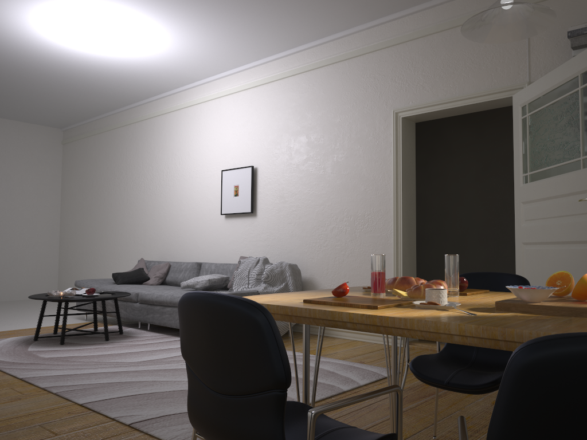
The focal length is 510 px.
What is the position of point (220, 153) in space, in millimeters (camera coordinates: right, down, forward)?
(-1212, -879, 6630)

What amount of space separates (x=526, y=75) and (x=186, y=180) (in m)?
4.62

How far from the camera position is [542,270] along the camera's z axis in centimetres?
367

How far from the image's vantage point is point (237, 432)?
1.09m

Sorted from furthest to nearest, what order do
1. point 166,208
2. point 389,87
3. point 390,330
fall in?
1. point 166,208
2. point 389,87
3. point 390,330

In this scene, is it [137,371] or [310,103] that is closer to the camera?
[137,371]

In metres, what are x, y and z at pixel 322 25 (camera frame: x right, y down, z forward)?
(0.09, -2.00, 5.20)

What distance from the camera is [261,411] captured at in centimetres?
104

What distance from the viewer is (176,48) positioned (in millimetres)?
5828

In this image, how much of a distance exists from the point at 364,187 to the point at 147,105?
4363mm

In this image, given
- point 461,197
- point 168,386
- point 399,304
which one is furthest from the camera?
point 461,197

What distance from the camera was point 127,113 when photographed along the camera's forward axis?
8.22 metres

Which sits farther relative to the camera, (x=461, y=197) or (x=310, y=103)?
(x=461, y=197)

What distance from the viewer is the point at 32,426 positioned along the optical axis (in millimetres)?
2574

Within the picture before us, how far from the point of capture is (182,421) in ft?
8.59

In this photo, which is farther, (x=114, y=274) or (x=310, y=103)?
(x=114, y=274)

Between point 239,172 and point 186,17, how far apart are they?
1.91 metres

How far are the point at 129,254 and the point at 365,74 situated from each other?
4.86m

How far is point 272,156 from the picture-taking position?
6010mm

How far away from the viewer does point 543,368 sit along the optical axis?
0.61 meters

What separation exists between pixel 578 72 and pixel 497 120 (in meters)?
4.59

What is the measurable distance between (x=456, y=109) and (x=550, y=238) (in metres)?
1.57

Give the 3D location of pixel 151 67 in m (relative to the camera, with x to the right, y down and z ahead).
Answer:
(-2.05, -1.94, 6.42)
